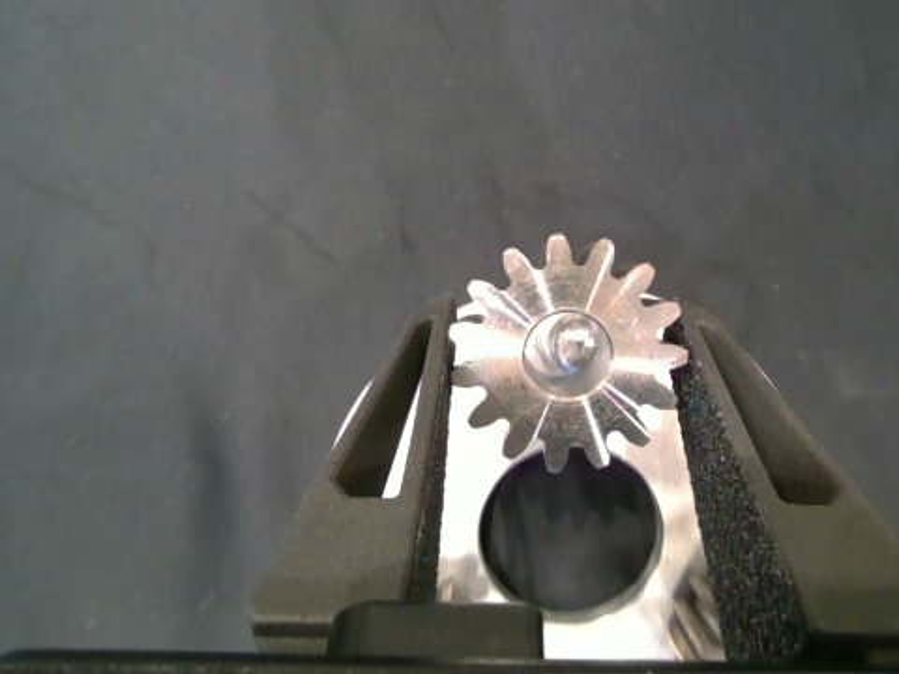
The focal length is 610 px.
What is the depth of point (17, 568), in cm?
17.0
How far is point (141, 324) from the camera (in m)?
0.170
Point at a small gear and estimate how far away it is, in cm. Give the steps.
Position in the image: (574, 362)
Edge pixels: (554, 235), (579, 447)
Size in pixels = √((579 − 554)² + (447 − 235)²) = 213 px
Physical size ≈ 3.9 cm
Depth = focal length × physical size / size in pixels = 610 × 3.9 / 213 = 11.2 cm
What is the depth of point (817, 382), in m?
0.177
